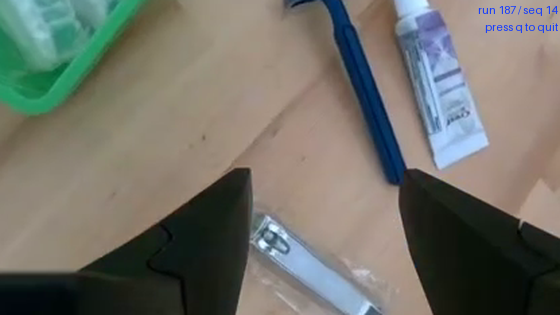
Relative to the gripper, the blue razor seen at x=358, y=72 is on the right.
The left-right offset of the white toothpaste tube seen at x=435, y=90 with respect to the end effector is 6.7 cm to the right.
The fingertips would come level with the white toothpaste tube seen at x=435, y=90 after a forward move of 12.6 cm.
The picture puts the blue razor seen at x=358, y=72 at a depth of 21.7 cm.
